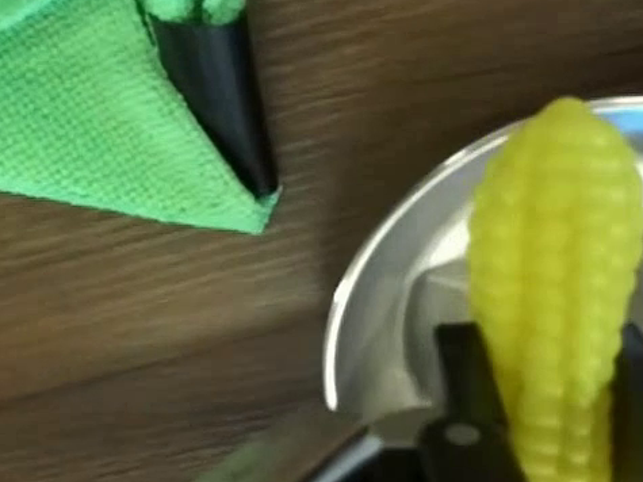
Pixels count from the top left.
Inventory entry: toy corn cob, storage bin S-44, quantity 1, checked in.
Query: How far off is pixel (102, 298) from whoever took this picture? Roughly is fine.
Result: The image puts pixel (102, 298) at a depth of 26 centimetres.
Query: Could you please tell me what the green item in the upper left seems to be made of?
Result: Woven fabric
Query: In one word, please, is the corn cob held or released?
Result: Held
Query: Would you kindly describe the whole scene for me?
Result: A yellow corn cob is held by dark gripper fingers above a round, shiny silver pan or bowl. The surface underneath is brown with a wood grain. A green textured item with a black part lies in the upper left.
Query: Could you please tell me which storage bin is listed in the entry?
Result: S-44
